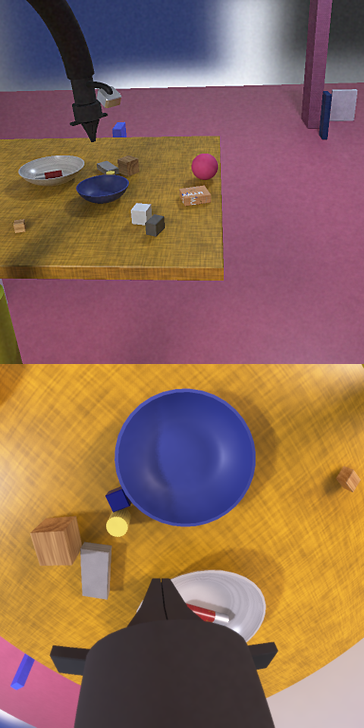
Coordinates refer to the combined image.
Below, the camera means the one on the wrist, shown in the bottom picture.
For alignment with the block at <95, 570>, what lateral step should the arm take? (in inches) Maybe 2.6 inches to the left.
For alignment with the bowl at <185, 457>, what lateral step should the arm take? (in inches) Maybe 1.2 inches to the right.
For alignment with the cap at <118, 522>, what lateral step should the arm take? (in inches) Maybe 1.4 inches to the left.
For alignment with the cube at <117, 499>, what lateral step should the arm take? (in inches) Maybe 1.4 inches to the left.
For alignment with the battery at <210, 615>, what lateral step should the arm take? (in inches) Maybe 2.9 inches to the right.
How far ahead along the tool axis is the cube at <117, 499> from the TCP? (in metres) 0.105 metres forward.
